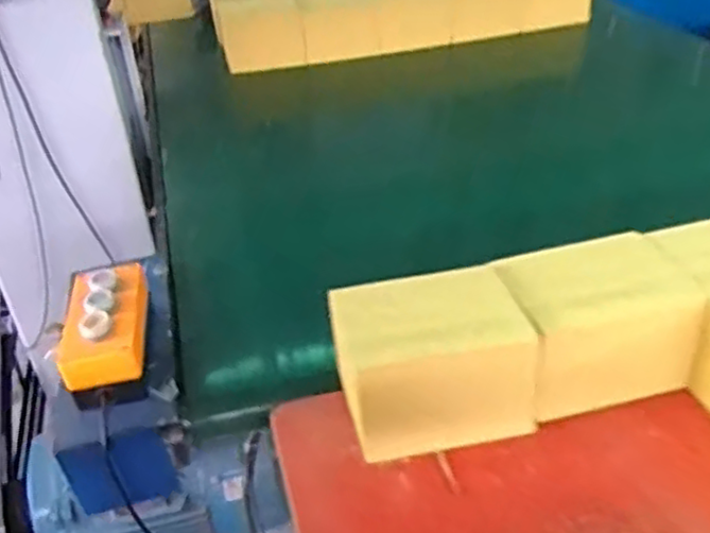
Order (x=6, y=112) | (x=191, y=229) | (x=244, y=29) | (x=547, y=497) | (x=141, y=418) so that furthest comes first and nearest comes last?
(x=244, y=29), (x=6, y=112), (x=191, y=229), (x=141, y=418), (x=547, y=497)

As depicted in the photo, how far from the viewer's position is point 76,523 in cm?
120.4

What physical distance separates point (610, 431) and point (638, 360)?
0.070 meters

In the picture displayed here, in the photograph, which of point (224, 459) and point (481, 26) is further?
point (481, 26)

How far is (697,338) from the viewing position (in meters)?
0.669

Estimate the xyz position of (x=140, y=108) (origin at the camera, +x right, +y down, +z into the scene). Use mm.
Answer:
(-414, -304, 1386)

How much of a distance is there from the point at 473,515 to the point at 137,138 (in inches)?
39.95

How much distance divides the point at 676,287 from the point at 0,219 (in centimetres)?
113.8

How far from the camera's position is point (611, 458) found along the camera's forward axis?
25.84 inches

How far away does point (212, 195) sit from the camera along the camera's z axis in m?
1.055

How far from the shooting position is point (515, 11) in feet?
5.135

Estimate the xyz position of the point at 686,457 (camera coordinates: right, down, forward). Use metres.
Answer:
(0.290, 0.167, 0.651)

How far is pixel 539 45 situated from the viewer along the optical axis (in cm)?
155.4

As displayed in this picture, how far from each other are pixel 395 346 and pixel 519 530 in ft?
0.597

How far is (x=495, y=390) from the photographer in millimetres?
650

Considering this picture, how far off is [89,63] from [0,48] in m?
0.234

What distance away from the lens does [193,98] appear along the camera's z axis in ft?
4.167

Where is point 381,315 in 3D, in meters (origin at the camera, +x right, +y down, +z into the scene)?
(0.024, 0.045, 0.662)

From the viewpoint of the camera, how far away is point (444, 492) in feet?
2.081

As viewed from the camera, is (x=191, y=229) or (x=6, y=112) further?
(x=6, y=112)

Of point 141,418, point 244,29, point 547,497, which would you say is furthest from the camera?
point 244,29

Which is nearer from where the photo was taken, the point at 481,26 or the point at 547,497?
the point at 547,497

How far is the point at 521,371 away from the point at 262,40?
1.076 metres
